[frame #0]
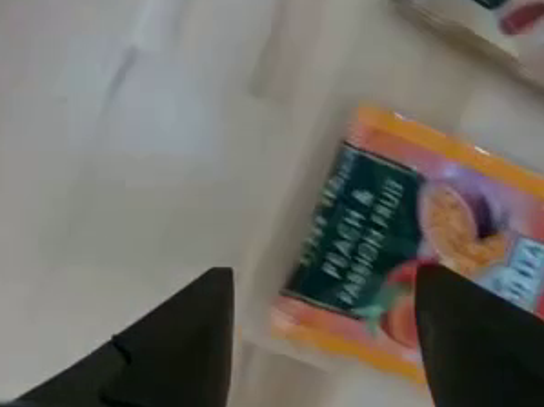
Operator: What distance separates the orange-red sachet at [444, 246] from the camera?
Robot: Roughly 15.4 cm from the viewpoint.
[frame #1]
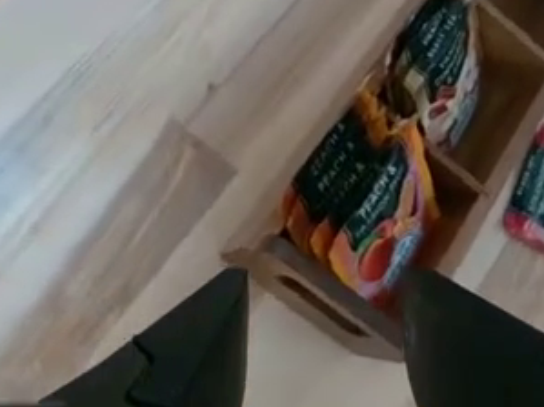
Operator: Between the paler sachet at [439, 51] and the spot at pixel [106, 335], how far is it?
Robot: About 18.2 cm, straight-line.
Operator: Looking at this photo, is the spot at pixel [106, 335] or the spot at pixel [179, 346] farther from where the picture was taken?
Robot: I think the spot at pixel [106, 335].
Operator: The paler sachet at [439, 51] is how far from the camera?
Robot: The camera is 24.3 cm from the paler sachet at [439, 51].
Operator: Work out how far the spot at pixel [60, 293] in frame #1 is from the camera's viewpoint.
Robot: It's about 24.5 cm away.
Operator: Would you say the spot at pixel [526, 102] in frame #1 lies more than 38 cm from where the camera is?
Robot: No.
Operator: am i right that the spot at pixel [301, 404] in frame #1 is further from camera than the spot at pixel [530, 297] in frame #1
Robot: No.
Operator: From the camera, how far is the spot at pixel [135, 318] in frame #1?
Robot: It's 25.2 cm away.
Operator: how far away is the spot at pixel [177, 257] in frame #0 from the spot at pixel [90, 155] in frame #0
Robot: approx 3.4 cm
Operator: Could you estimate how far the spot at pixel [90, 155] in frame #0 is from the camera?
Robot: Maybe 14.9 cm.
